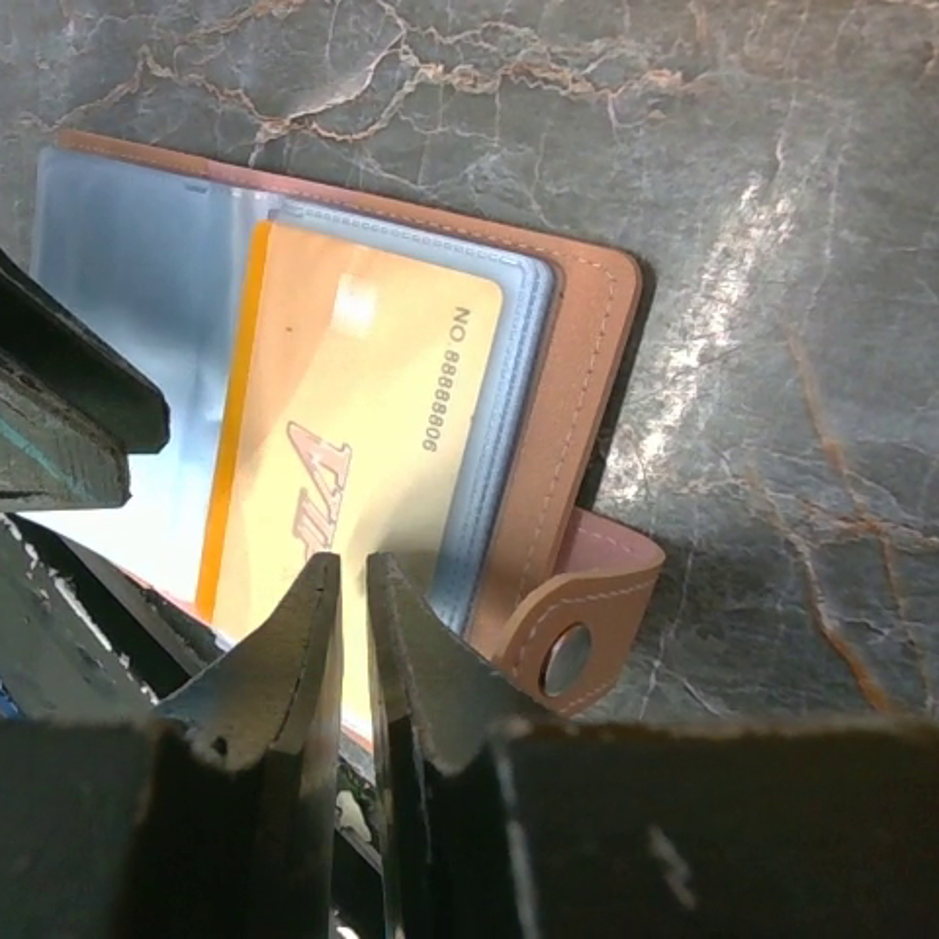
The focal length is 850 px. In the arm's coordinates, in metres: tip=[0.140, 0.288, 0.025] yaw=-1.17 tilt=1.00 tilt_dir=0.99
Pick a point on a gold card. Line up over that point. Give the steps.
Gold card: pixel (368, 323)
Going straight down, the gripper lands at: (413, 554)
Offset right in the picture ≈ -0.001 m
Offset up in the picture ≈ 0.043 m
Picture right, in the arm's axes = (cos(yaw), sin(yaw)) = (cos(-1.17), sin(-1.17)) = (0.390, -0.921)
Picture up, in the arm's axes = (-sin(yaw), cos(yaw)) = (0.921, 0.390)
Move = offset right × picture right + offset up × picture up = -0.001 × (0.390, -0.921) + 0.043 × (0.921, 0.390) = (0.039, 0.018) m
Goal = tip + move = (0.140, 0.288) + (0.039, 0.018) = (0.179, 0.306) m
Distance to move = √(0.039² + 0.018²) = 0.043 m
Already lined up (within 0.02 m)? 0.043 ≥ 0.02, so no
